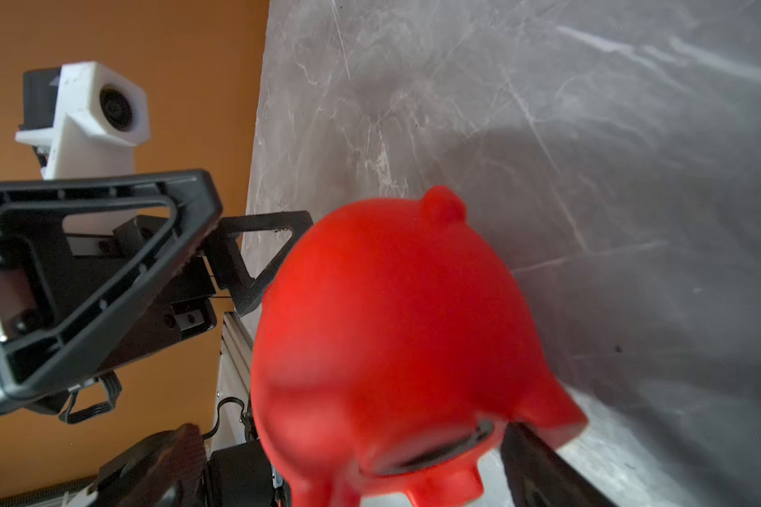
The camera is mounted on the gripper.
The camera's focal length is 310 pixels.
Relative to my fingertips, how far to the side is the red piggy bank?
right 12 mm
